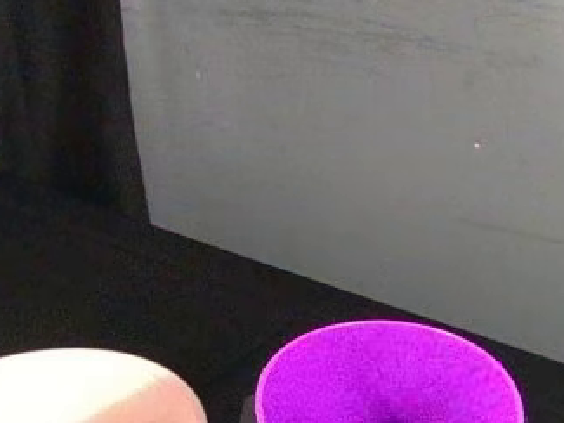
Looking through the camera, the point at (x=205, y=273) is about 55.1 centimeters away.
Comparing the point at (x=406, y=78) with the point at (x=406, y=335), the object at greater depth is the point at (x=406, y=78).
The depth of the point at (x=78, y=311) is 50.6 centimeters.
